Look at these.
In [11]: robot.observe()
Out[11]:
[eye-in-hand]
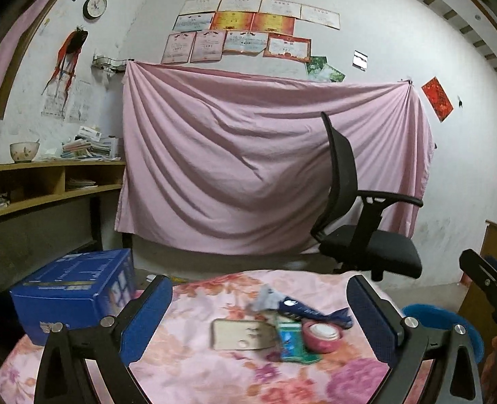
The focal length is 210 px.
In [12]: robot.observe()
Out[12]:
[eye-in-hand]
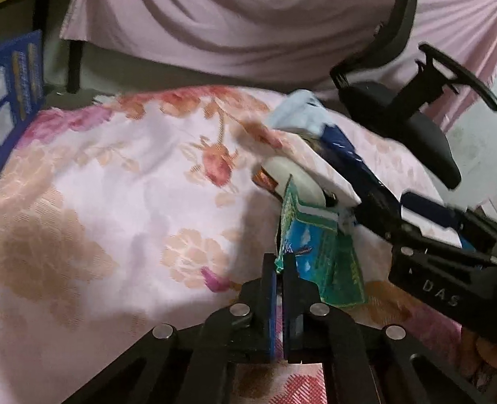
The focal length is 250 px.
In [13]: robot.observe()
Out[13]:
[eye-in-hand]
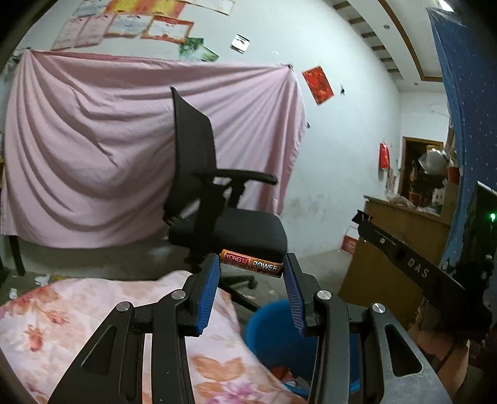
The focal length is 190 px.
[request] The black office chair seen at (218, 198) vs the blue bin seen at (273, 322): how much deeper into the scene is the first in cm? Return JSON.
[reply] {"result_cm": 13.9}
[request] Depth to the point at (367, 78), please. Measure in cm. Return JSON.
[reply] {"result_cm": 176.7}
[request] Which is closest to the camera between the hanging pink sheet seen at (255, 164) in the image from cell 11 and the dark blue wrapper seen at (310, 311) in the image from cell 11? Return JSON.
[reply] {"result": "dark blue wrapper"}
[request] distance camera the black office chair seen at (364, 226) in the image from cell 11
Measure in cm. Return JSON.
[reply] {"result_cm": 58.0}
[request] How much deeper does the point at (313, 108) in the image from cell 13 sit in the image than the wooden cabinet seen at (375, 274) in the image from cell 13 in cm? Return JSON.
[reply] {"result_cm": 74.4}
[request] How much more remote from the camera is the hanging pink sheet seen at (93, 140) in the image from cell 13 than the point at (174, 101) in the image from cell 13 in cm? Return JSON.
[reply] {"result_cm": 11.4}
